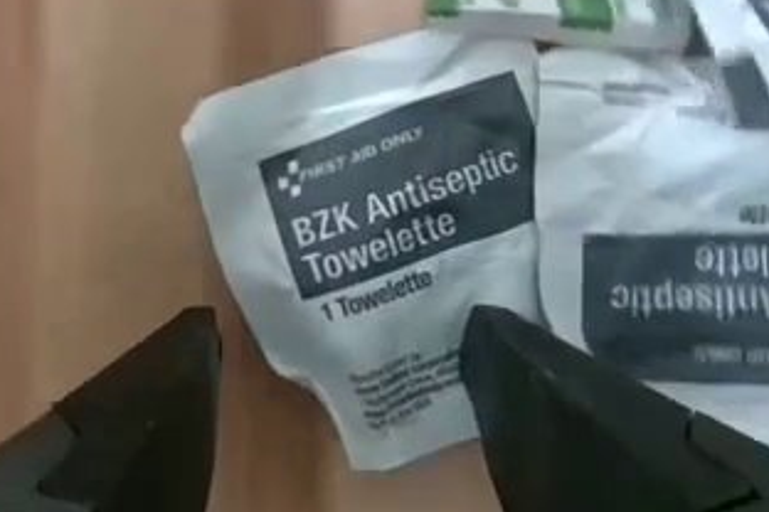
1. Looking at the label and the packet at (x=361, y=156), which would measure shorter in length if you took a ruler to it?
The label.
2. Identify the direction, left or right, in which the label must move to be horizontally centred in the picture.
Left.
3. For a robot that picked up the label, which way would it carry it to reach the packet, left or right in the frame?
Left.
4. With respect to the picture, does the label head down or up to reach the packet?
Up.
